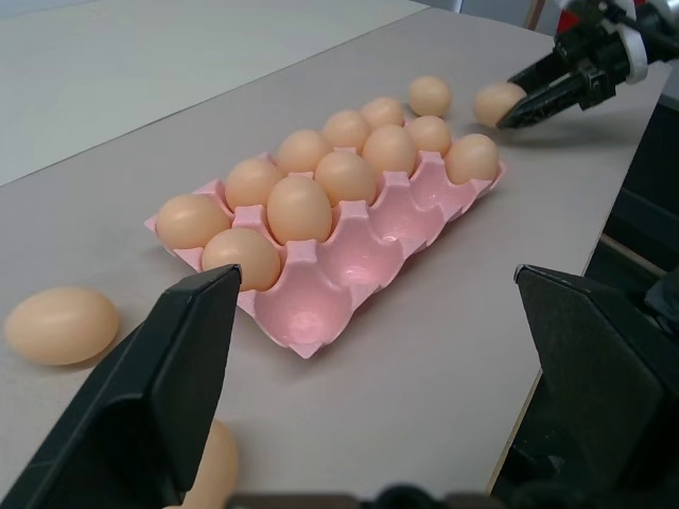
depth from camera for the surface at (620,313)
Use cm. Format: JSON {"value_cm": 7}
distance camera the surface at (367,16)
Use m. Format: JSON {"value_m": 0.65}
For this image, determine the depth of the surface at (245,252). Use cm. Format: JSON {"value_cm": 22}
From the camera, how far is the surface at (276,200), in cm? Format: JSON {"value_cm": 24}
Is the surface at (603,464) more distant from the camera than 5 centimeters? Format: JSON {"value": true}
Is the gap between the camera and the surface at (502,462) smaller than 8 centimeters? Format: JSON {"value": false}
